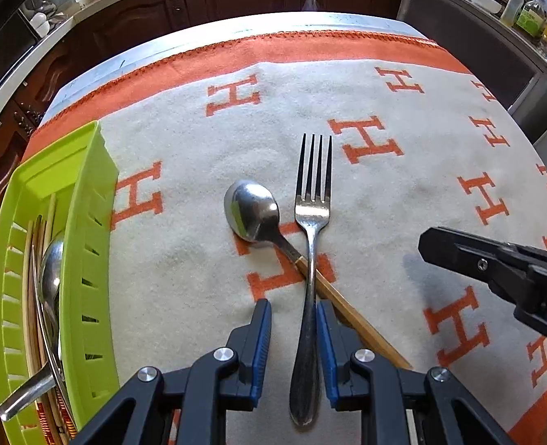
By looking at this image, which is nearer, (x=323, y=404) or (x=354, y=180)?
(x=323, y=404)

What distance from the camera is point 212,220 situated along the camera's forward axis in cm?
14.8

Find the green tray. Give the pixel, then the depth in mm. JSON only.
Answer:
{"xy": [91, 254], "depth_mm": 119}

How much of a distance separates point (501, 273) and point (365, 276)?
75 mm

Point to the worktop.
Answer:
(332, 21)

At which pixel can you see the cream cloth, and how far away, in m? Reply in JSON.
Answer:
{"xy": [193, 147], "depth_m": 0.173}

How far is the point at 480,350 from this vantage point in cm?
10.4

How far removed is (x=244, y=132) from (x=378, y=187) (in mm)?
103

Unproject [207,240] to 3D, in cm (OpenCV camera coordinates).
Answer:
(-3.9, 1.0, 14.2)

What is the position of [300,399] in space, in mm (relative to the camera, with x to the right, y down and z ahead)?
(12, 86, 101)

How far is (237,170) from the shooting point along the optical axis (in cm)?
16.2

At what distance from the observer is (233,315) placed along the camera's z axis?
0.407 ft

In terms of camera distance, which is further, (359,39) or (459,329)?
(359,39)

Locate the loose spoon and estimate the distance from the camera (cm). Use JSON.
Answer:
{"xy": [254, 213], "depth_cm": 13.7}

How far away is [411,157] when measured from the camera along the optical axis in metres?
0.166

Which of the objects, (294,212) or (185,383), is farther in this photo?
(294,212)

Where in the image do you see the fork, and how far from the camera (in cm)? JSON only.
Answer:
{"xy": [311, 250], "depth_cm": 13.3}

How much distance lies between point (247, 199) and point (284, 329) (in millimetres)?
74

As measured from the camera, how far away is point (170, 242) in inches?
5.62

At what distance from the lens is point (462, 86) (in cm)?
22.4

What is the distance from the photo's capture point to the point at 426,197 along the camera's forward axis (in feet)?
0.495

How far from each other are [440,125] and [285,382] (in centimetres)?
24.1
